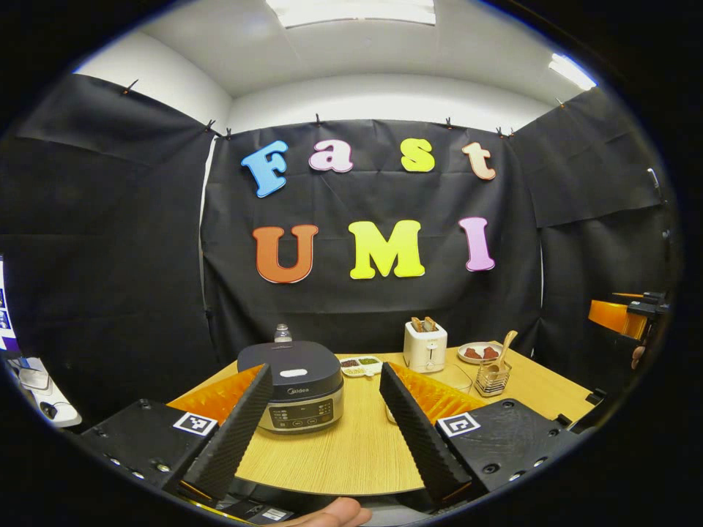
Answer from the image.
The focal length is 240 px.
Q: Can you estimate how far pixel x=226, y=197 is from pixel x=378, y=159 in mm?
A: 842 mm
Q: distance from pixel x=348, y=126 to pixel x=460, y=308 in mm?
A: 1269 mm
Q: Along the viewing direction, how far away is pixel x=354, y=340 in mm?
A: 1038 mm
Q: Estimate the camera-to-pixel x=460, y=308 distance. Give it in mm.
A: 1049 mm
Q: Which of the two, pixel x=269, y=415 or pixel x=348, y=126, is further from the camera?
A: Pixel x=348, y=126
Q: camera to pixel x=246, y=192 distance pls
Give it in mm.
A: 1111 mm
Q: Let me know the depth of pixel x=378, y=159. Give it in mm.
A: 1123 mm
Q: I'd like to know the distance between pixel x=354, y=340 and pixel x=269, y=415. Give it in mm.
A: 741 mm
